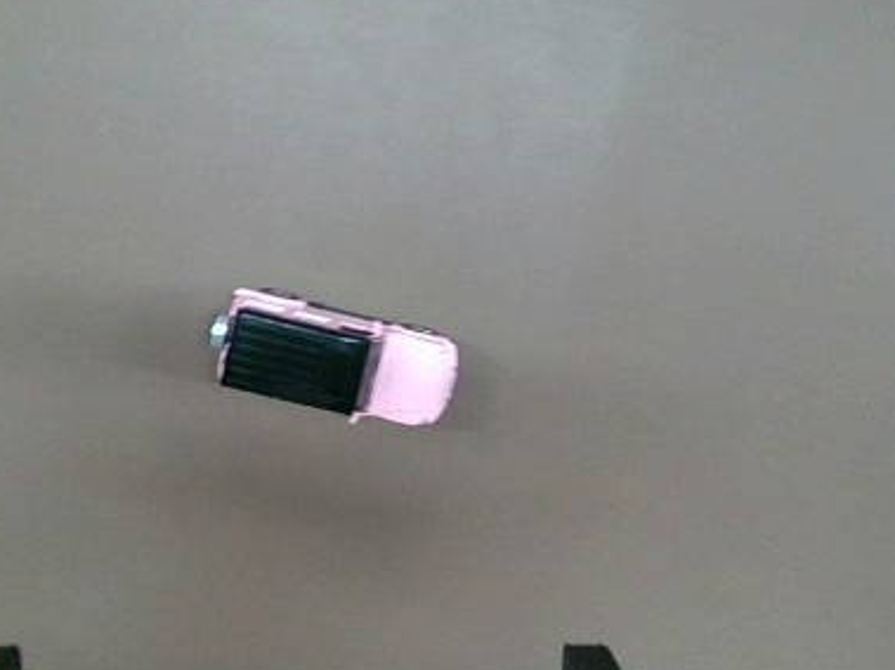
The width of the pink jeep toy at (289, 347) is 5 centimeters.
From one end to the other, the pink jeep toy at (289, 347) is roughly 13 centimeters.
